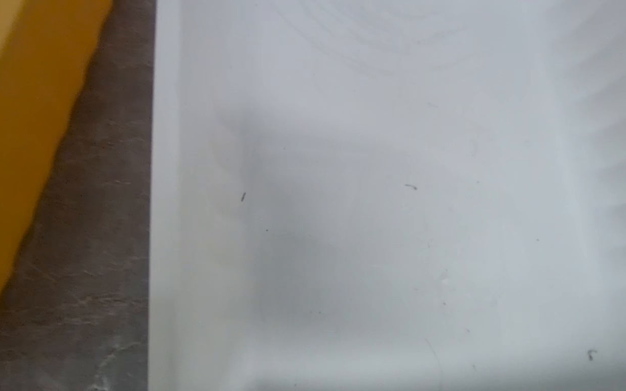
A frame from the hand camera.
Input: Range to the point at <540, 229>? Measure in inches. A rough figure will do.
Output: 7 inches
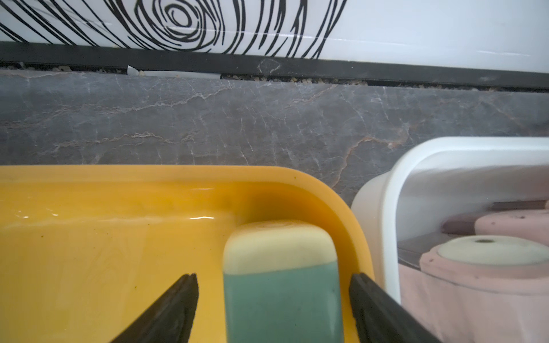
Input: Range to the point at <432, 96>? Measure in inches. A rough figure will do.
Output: 8 inches
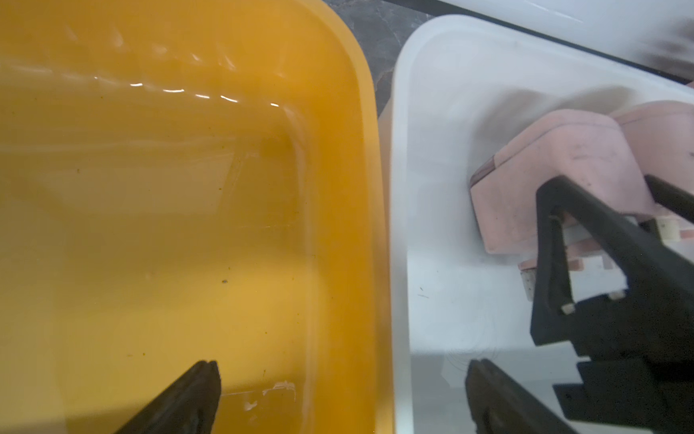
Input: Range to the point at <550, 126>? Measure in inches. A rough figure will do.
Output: 6 inches
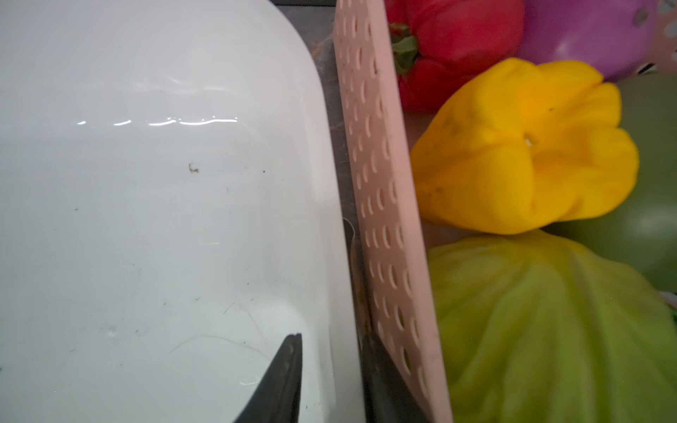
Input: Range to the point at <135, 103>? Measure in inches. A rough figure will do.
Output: 5 inches
